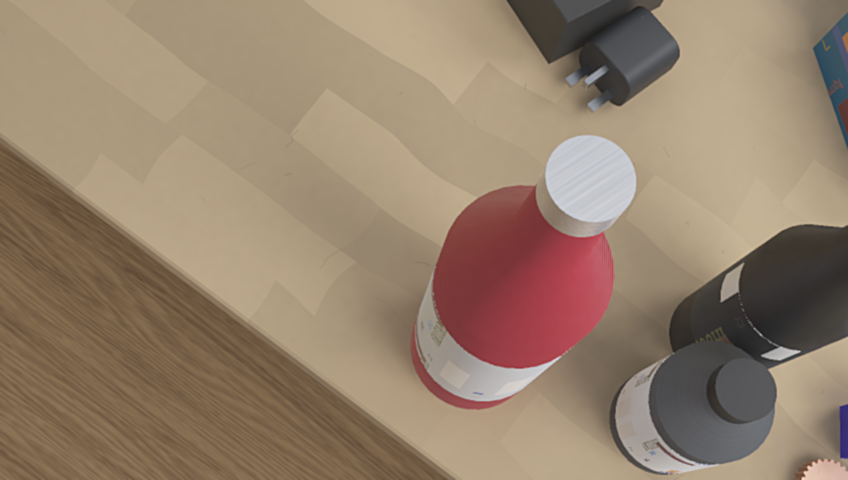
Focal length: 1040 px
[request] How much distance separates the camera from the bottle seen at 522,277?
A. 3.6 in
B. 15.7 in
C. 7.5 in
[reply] B
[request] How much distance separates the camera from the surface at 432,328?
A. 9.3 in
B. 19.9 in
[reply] B
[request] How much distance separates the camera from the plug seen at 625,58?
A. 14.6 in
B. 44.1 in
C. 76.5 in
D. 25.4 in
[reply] D
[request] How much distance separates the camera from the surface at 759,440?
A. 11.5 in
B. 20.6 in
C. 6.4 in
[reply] B
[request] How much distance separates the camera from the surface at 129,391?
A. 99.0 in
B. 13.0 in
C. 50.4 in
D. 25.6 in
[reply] C
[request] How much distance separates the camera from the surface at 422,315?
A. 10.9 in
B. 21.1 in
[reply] B
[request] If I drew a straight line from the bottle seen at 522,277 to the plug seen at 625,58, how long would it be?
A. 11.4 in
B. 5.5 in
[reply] A
